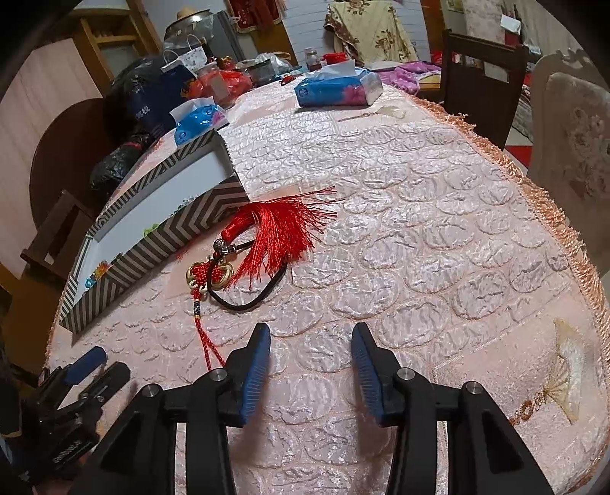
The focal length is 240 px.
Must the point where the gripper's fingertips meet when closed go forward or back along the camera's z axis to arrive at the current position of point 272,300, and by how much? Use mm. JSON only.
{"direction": "forward", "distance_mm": 25}

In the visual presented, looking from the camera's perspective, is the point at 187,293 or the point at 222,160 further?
the point at 222,160

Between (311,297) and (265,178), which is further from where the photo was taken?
(265,178)

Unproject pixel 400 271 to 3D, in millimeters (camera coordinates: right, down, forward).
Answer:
(58, 1, 139)

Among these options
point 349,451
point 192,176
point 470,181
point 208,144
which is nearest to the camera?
point 349,451

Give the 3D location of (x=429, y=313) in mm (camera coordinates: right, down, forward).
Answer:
(69, 24, 120)

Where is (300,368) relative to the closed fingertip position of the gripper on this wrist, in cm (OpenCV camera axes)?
(-0.5, 1.8, -0.5)

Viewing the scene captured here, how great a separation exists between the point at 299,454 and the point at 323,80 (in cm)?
47.2

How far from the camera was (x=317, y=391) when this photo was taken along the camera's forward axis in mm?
114

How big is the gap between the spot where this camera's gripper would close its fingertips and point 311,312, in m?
0.02

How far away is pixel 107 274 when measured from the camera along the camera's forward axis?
0.18 metres

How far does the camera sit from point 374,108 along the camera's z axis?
0.29 meters

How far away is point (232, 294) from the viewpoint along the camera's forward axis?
16.5 centimetres

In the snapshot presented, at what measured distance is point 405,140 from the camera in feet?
0.71

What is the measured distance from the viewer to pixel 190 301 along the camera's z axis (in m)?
0.17

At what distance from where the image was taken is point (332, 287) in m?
0.15

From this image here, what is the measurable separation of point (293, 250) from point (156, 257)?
150 mm

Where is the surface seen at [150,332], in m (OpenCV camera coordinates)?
(-0.137, 0.054, 0.169)

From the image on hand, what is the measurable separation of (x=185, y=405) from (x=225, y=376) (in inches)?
0.78

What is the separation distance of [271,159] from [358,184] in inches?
5.16

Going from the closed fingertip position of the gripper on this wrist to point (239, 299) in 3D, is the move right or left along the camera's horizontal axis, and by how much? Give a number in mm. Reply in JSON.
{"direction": "left", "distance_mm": 48}

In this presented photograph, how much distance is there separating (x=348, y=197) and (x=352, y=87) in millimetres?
250

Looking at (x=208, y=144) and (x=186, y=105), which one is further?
(x=186, y=105)

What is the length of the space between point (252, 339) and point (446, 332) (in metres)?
0.10

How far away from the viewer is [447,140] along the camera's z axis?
7.94 inches

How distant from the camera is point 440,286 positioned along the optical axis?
12.5cm

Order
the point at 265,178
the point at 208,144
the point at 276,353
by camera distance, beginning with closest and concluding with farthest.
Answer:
the point at 276,353 < the point at 265,178 < the point at 208,144
